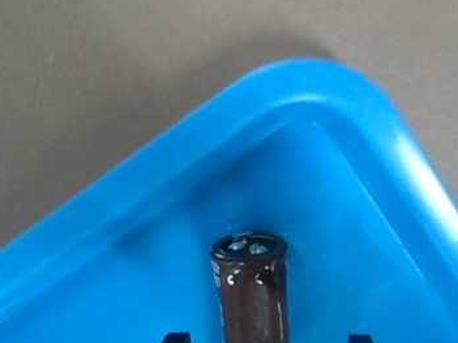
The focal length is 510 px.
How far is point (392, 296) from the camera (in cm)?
21.6
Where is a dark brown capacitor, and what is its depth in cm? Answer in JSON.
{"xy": [253, 316], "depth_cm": 18.4}
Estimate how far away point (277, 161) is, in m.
0.197
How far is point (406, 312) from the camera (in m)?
0.218
